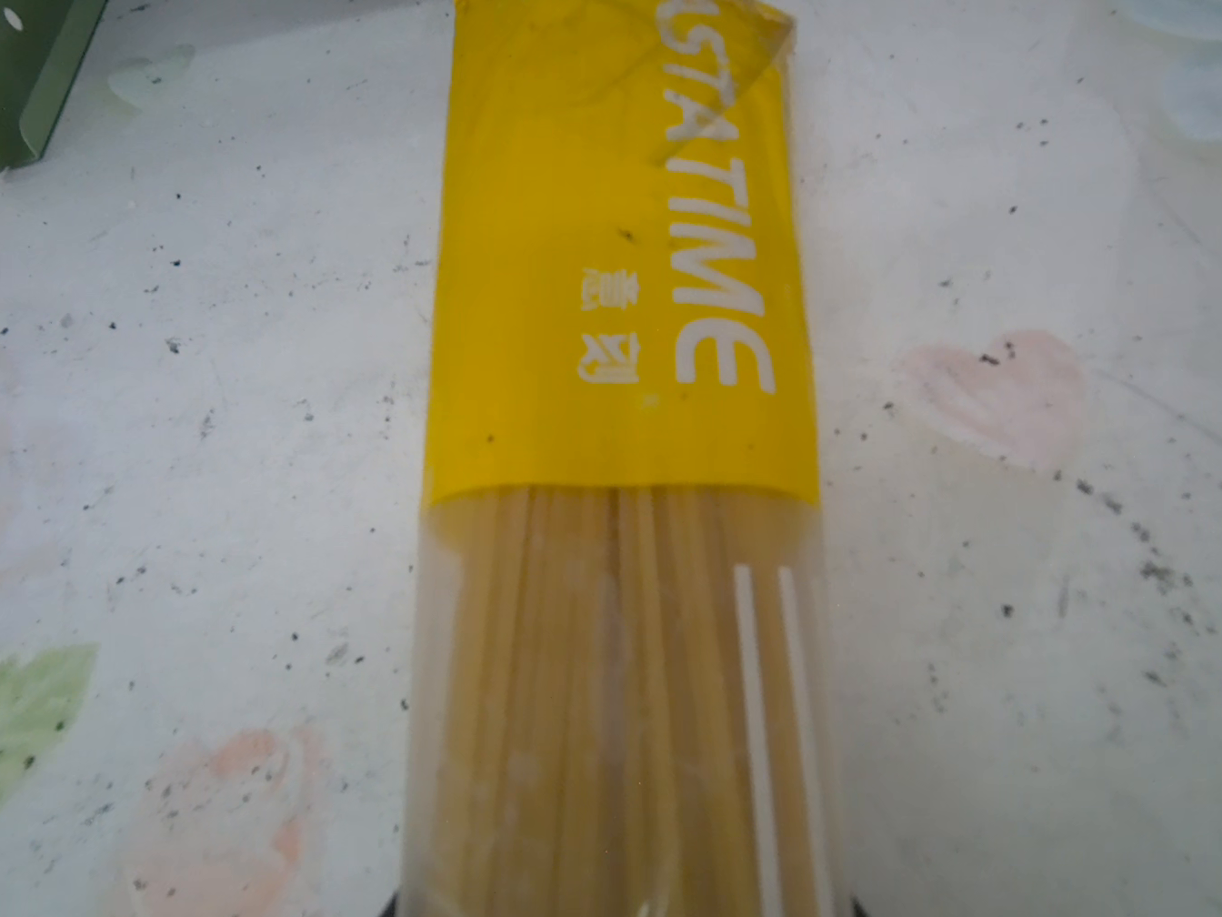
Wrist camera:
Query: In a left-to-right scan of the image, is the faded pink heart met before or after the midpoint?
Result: after
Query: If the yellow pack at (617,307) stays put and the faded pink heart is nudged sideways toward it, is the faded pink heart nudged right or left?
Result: left
